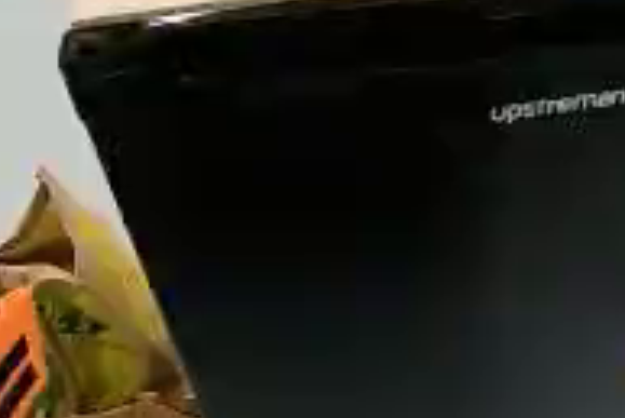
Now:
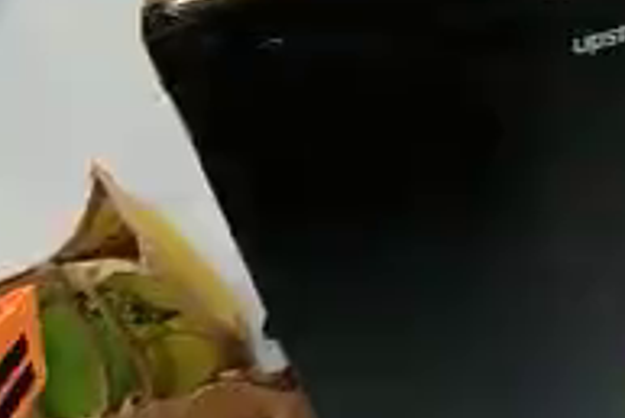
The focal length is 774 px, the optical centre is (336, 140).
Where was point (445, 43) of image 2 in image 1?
[373, 97]
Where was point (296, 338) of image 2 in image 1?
[202, 373]
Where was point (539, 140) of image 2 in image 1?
[463, 200]
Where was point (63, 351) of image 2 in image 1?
out of view
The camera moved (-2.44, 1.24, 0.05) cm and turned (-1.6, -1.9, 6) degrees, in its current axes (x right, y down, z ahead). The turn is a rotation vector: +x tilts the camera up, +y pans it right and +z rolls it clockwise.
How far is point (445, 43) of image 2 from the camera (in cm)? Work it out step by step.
In image 1: (373, 97)
Lens distortion: small
Without the rotation = (373, 97) rotated by (1.6, 1.9, -6) degrees = (393, 70)
Disparity in x = 393 - 445 = -52 px
Pixels from centre = 393 - 336 = 57 px
Depth = (focal length · move right - pixels from centre · move ahead) / disparity = (774 · (-2.44) - 57 · 0.05) / (-52) = (-1888.56 - 2.85) / (-52) = -1891.41 / (-52) = 36.4 cm
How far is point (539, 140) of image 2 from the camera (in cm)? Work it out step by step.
In image 1: (463, 200)
Lens distortion: small
Without the rotation = (463, 200) rotated by (1.6, 1.9, -6) degrees = (494, 164)
Disparity in x = 494 - 539 = -45 px
Pixels from centre = 494 - 336 = 158 px
Depth = (focal length · move right - pixels from centre · move ahead) / disparity = (774 · (-2.44) - 158 · 0.05) / (-45) = (-1888.56 - 7.9) / (-45) = -1896.46 / (-45) = 42.1 cm
